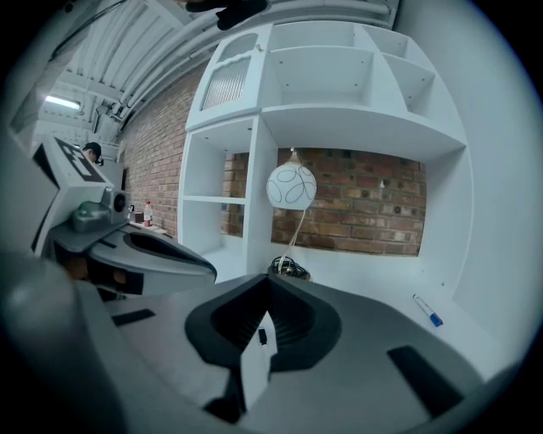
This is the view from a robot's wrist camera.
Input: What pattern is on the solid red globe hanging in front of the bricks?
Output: The globe is white rather than red, and it has thin dark curving lines on it.
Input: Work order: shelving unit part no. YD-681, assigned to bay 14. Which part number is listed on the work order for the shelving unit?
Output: The part number listed is YD-681.
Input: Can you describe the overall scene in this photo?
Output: A wide fisheye view shows a white shelving unit with open compartments set against a brick wall, with a patterned white globe hanging in its middle opening. Grey and black gripper parts fill the foreground, and a marker lies on the white surface to the right. In the background on the left, a person in a dark cap is partly visible under a ceiling with exposed pipes and a bright light.
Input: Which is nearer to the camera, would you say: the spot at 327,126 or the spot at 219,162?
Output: The spot at 327,126
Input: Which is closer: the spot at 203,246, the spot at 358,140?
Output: The spot at 358,140
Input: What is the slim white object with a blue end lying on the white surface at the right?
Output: It is a marker pen.
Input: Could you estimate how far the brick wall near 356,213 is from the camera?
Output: About 50.3 cm
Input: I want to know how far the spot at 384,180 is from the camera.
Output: About 45.4 cm
